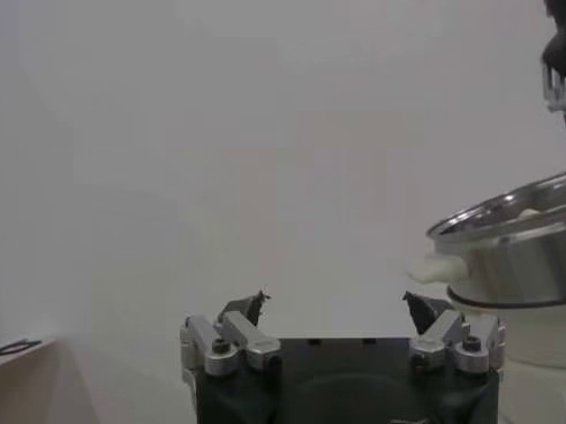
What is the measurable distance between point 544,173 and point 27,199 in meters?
0.915

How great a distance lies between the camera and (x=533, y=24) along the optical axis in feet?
1.837

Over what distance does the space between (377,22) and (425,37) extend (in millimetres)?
82

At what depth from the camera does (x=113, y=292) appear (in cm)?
73.7

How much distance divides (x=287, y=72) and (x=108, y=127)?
0.335 meters

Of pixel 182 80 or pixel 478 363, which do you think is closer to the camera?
pixel 478 363

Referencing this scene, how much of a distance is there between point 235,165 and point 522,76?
1.619 feet

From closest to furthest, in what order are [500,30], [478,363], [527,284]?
[478,363]
[527,284]
[500,30]

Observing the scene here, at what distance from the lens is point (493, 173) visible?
59.5 cm

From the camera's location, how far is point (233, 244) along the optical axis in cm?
68.9

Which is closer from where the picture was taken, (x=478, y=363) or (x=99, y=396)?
(x=478, y=363)

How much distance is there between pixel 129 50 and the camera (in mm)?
682

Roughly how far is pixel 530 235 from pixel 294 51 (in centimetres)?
48.8

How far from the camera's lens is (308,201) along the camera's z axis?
0.658 meters

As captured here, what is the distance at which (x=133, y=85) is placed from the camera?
689 mm

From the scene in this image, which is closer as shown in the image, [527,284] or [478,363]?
[478,363]

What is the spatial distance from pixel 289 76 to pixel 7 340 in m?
0.742

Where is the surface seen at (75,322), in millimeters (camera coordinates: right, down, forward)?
(-395, 211, 757)

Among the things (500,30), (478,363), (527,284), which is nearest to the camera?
(478,363)

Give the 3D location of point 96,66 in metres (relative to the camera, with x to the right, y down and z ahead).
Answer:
(-0.327, -0.257, 0.695)

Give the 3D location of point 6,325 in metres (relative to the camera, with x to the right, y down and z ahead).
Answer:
(-0.537, 0.221, 0.781)

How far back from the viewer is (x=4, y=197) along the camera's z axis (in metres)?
0.751

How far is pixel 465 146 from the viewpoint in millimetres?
600
